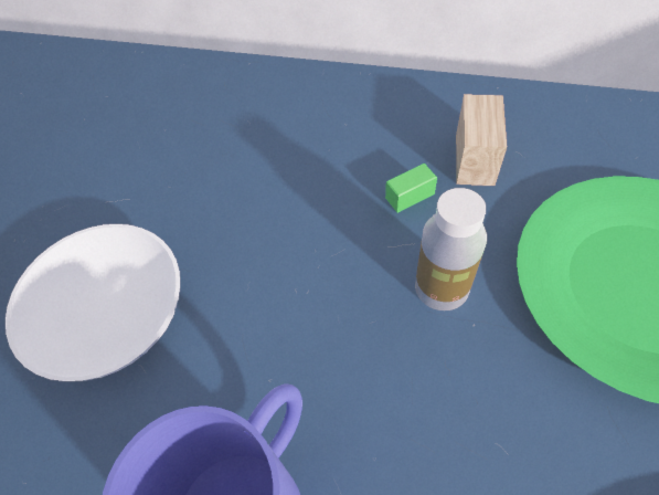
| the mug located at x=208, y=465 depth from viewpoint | 35.5 cm |
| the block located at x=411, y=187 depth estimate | 45.2 cm |
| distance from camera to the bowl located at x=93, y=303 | 43.4 cm |
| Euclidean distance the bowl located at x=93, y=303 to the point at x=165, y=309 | 6.7 cm |
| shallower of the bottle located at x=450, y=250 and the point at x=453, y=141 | The bottle located at x=450, y=250 |
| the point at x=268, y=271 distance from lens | 44.5 cm |
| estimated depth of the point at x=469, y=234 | 33.9 cm |
